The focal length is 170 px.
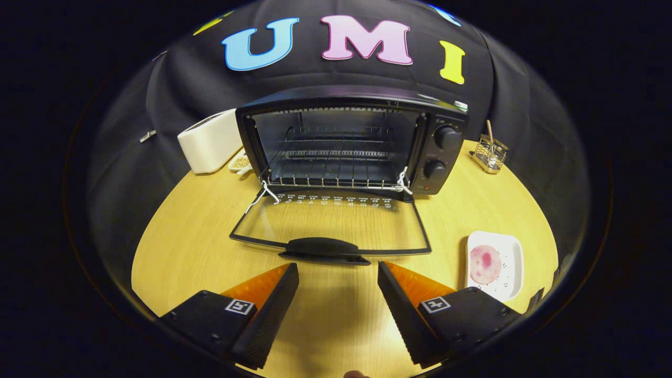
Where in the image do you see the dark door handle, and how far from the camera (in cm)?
(320, 248), 18.5 cm

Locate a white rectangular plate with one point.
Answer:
[512,252]

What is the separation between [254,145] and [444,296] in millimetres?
300

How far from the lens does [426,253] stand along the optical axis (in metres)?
0.17

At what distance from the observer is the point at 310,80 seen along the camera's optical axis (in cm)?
49.4

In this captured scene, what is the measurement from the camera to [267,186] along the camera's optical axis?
26.2cm

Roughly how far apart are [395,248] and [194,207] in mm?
431

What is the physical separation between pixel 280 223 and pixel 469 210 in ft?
1.17

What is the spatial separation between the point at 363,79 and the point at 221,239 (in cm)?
71.7

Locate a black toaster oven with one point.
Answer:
(357,142)

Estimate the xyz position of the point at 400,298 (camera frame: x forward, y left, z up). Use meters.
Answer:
(0.082, -0.037, -0.072)

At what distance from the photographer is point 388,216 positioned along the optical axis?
272 millimetres

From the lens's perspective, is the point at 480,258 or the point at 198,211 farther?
the point at 198,211

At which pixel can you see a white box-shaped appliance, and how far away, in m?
(210,140), 0.323 m

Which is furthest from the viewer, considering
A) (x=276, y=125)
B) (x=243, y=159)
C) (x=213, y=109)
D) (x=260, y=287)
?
(x=213, y=109)

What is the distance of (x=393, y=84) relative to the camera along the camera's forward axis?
0.52 meters

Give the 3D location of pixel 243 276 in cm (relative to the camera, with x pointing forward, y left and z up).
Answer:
(19.1, 13.9, -13.3)

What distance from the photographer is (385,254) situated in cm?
17.9

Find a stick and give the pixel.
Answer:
(489, 129)

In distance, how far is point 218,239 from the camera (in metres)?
0.24

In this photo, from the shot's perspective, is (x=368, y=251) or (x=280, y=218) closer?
(x=368, y=251)

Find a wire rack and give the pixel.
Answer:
(336, 181)

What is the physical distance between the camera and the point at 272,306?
0.245 feet
